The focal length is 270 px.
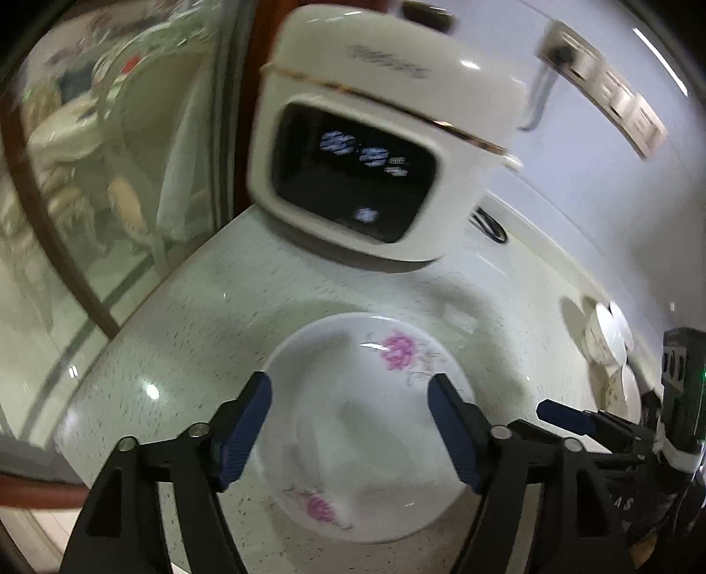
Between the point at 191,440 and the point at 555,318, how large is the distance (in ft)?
1.424

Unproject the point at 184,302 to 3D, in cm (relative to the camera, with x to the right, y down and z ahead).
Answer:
(-12.9, 0.0, 18.6)

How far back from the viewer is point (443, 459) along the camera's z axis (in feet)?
0.510

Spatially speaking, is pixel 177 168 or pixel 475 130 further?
pixel 177 168

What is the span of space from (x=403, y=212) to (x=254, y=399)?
137 millimetres

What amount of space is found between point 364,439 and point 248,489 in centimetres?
8.4

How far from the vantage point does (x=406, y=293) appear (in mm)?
252

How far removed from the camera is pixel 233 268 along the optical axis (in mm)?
216

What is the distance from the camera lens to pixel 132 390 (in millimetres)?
137

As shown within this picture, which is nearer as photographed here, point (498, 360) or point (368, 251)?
point (368, 251)

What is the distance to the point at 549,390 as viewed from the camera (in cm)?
24.0

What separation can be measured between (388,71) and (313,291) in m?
0.172

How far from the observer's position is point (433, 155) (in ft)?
0.434

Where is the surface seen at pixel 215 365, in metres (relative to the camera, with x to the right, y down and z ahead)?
(-0.093, 0.044, 0.170)

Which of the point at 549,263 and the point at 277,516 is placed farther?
the point at 549,263

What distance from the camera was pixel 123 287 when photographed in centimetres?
74.7

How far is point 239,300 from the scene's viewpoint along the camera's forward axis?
201mm
